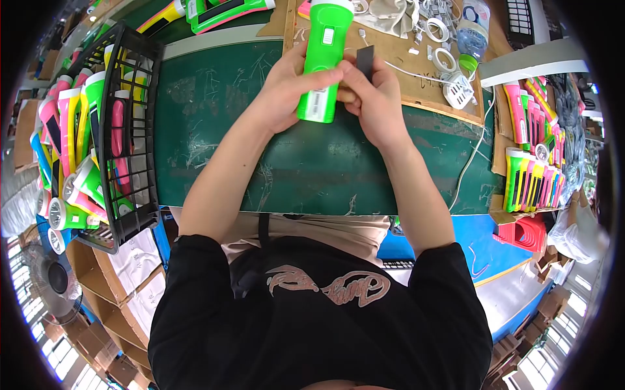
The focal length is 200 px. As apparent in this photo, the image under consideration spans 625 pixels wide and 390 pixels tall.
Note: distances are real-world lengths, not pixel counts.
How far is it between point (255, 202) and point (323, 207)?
0.368ft

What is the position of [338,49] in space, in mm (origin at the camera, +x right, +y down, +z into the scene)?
(33, -164, 180)

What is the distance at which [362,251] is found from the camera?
0.442 metres

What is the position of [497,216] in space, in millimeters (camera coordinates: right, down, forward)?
(482, 55, 337)

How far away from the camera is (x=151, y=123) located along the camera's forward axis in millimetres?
270

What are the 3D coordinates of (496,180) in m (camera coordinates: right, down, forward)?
(0.471, -0.035, 0.335)

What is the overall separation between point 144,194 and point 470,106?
2.204 feet

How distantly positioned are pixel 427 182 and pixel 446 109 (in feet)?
0.508

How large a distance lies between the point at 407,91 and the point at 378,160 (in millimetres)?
137

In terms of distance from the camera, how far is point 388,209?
1.103ft

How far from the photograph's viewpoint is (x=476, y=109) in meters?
0.279

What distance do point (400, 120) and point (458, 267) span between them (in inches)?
9.37

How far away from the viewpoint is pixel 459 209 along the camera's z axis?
0.342 metres

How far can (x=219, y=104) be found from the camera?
0.924ft

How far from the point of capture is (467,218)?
3.609 feet

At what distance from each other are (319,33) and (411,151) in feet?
0.604

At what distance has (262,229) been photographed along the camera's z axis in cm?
44.2

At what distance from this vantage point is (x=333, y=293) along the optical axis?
0.865 feet
